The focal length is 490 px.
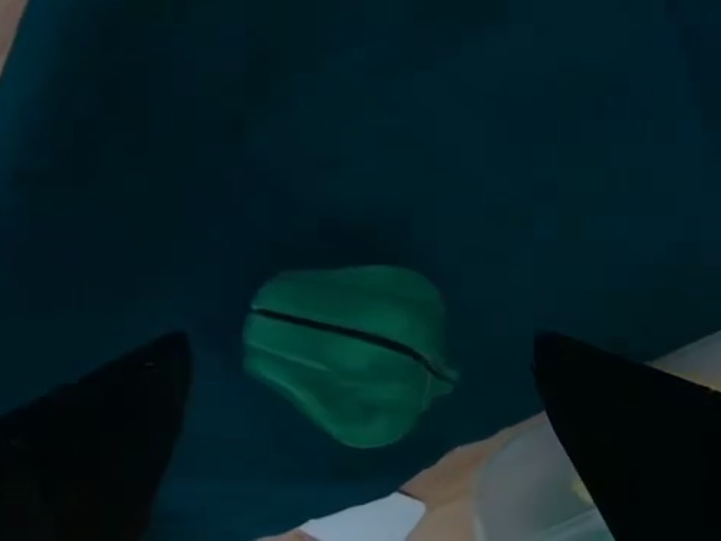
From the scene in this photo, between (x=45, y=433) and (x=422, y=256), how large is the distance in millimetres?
107

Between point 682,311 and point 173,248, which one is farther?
point 682,311

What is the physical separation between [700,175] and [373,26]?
0.337ft

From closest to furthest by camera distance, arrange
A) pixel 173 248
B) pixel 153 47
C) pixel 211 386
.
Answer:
1. pixel 153 47
2. pixel 173 248
3. pixel 211 386

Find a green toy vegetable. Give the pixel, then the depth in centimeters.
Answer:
(347, 358), 11.7 centimeters

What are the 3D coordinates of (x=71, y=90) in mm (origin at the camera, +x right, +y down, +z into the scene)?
(-65, -40, 103)

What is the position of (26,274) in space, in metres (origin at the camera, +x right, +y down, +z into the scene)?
(-0.085, 0.001, 0.116)

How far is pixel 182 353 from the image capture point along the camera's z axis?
99 millimetres

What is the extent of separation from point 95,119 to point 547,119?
0.379 ft

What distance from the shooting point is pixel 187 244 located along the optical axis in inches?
5.14

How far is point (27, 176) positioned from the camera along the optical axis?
10.7 centimetres

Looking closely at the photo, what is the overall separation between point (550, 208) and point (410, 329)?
5.9cm

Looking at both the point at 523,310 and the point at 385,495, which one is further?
the point at 385,495

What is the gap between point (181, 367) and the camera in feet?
0.319

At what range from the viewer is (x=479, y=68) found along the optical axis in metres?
0.129

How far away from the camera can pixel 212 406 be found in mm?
153

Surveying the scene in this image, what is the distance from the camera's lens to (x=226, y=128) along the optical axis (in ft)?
0.399

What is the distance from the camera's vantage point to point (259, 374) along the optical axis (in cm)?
12.9
